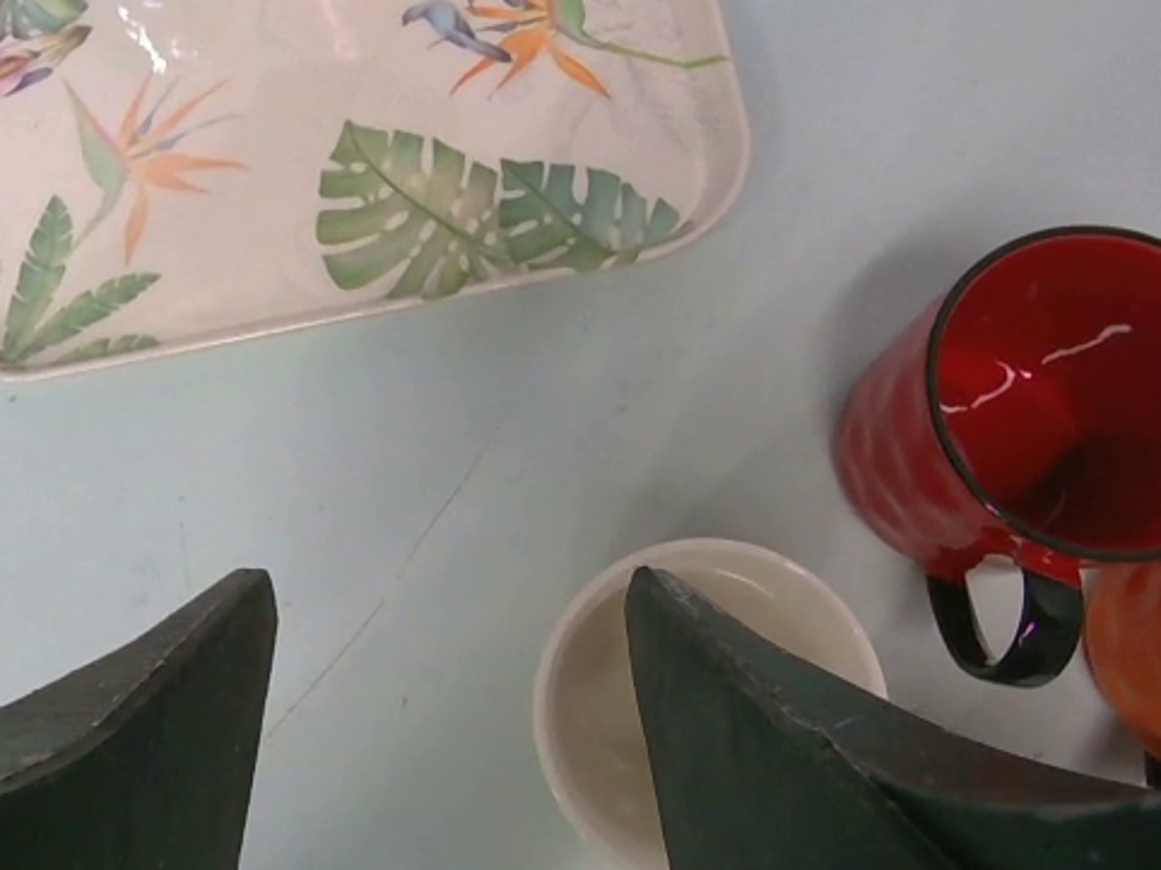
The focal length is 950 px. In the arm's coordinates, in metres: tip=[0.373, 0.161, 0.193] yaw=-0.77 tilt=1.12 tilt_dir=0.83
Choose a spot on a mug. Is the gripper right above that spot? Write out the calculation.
Mug: pixel (1032, 427)
Where the gripper would land: (481, 650)
Error right in the picture: about 0.185 m
Error up in the picture: about 0.071 m
Picture right, in the arm's axes = (cos(yaw), sin(yaw)) = (cos(-0.77), sin(-0.77)) = (0.718, -0.696)
Picture up, in the arm's axes = (-sin(yaw), cos(yaw)) = (0.696, 0.718)
Move = error right * picture right + error up * picture up = 0.185 * (0.718, -0.696) + 0.071 * (0.696, 0.718) = (0.182, -0.078) m
Target = tip + move = (0.373, 0.161) + (0.182, -0.078) = (0.555, 0.083) m
Distance to move = sqrt(0.182^2 + (-0.078)^2) = 0.198 m
Lined up (within 0.02 m)? 0.198 >= 0.02, so no
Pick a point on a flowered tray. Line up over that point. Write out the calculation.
Flowered tray: pixel (201, 121)
Where the gripper would land: (481, 650)
Error right in the picture: about -0.104 m
Error up in the picture: about 0.197 m
Picture right, in the arm's axes = (cos(yaw), sin(yaw)) = (cos(-0.77), sin(-0.77)) = (0.718, -0.696)
Picture up, in the arm's axes = (-sin(yaw), cos(yaw)) = (0.696, 0.718)
Move = error right * picture right + error up * picture up = -0.104 * (0.718, -0.696) + 0.197 * (0.696, 0.718) = (0.062, 0.214) m
Target = tip + move = (0.373, 0.161) + (0.062, 0.214) = (0.435, 0.375) m
Distance to move = sqrt(0.062^2 + 0.214^2) = 0.223 m
Lined up before moving (within 0.02 m)? 0.223 >= 0.02, so no
